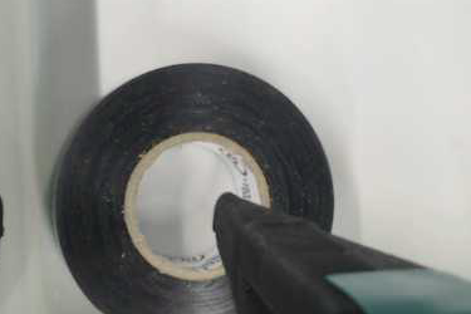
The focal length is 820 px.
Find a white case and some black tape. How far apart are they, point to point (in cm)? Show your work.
White case: at (359, 0), depth ≈ 22.9 cm
Black tape: at (195, 93), depth ≈ 20.3 cm
Offset in the image plane ≈ 5.7 cm
Depth offset = 22.9 − 20.3 = 2.6 cm
Total distance = √(offset in the image plane² + depth offset²) = √(5.7² + 2.6²) = 6.3 cm
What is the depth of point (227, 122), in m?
0.204
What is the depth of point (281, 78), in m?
0.225
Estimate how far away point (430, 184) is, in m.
0.230
